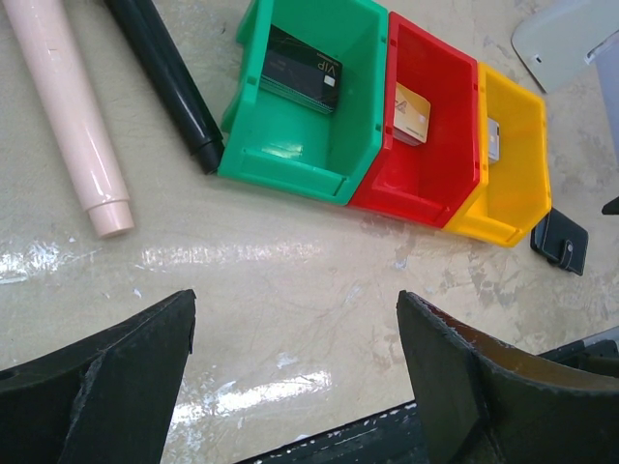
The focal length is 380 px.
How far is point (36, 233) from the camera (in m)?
0.257
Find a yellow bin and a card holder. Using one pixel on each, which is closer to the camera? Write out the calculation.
Yellow bin: pixel (510, 200), depth ~ 46.0 cm
Card holder: pixel (557, 237), depth ~ 52.3 cm
Compare the depths: 46.0 < 52.3
Answer: yellow bin
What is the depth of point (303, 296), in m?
0.346
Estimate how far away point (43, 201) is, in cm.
26.1
